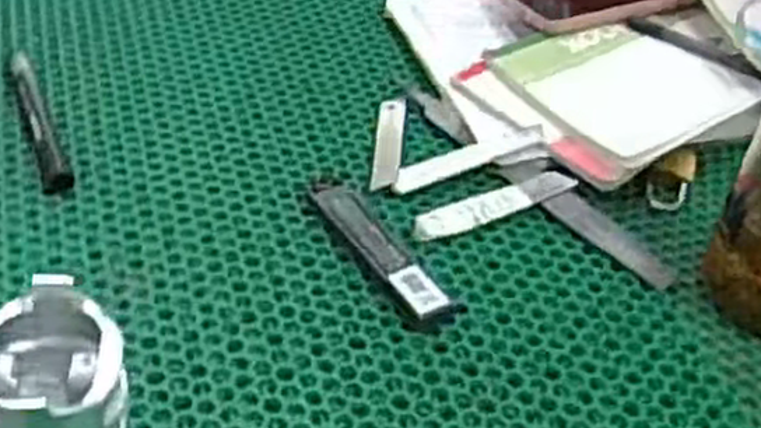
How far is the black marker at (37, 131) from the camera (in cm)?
67.6
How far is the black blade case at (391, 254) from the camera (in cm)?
61.5
